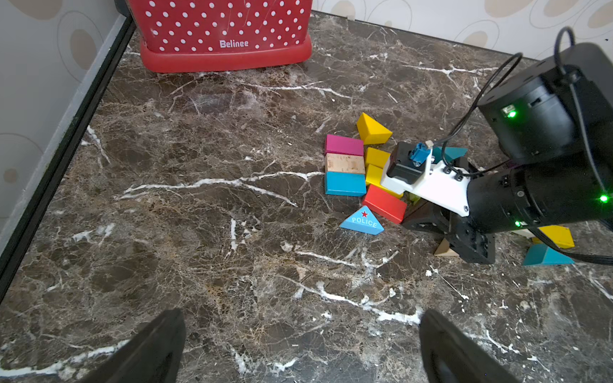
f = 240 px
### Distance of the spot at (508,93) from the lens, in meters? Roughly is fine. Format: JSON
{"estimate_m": 0.18}

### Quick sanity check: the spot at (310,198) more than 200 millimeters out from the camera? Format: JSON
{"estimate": true}

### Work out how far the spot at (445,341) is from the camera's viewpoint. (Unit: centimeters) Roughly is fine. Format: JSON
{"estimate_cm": 8}

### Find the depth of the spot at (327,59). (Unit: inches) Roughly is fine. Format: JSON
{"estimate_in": 18}

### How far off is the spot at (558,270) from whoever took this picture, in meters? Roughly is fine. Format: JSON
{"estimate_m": 0.38}

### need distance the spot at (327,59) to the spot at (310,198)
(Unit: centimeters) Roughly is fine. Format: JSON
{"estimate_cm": 28}

